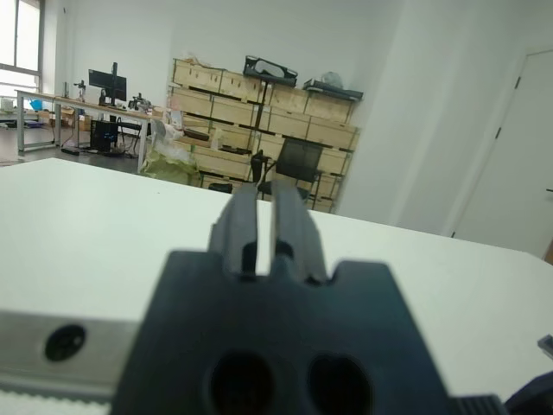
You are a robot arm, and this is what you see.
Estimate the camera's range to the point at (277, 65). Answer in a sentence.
It's 2.89 meters away.
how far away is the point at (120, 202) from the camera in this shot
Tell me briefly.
About 0.47 meters.
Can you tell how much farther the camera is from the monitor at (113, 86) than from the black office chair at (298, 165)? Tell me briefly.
Something like 0.79 meters.
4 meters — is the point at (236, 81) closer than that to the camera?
yes
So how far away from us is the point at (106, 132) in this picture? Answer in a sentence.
The camera is 3.72 meters from the point at (106, 132).
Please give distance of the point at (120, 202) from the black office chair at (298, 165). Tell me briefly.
Roughly 2.19 meters in a straight line.
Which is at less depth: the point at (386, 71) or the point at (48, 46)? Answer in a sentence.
I'd say the point at (386, 71).
